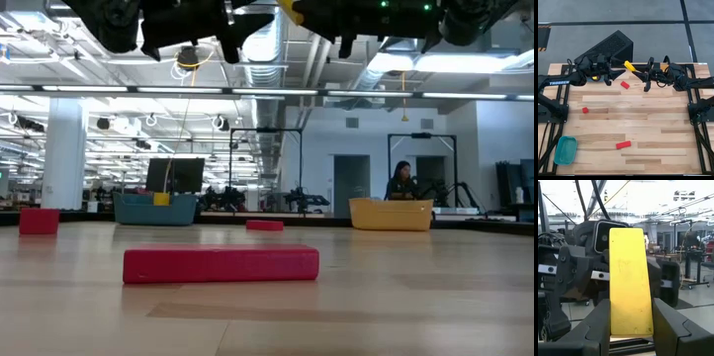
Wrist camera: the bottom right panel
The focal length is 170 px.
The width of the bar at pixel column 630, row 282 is 0.026 m.
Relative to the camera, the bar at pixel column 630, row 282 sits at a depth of 0.113 m.
